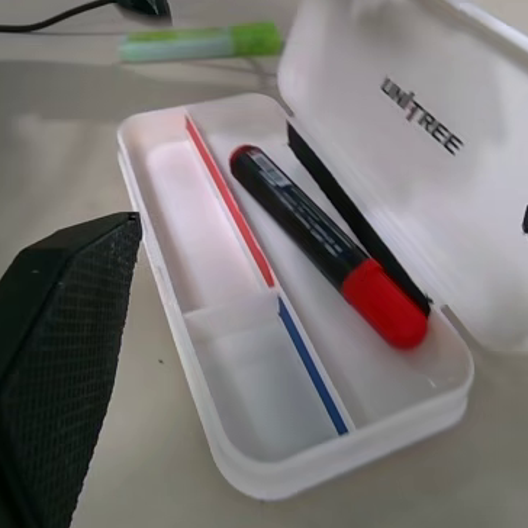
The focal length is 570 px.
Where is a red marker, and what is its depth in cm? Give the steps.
Pixel: (327, 248)
Endpoints: (311, 261), (342, 232)
Span in the image = sqrt((342 - 311)^2 + (261 - 232)^2) = 42 px
Actual span ≈ 1.6 cm
Distance = focal length * actual span / span in the image = 570 * 1.6 / 42 = 21.7 cm
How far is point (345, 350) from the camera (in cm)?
19.8
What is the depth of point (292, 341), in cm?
20.1
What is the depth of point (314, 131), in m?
0.275
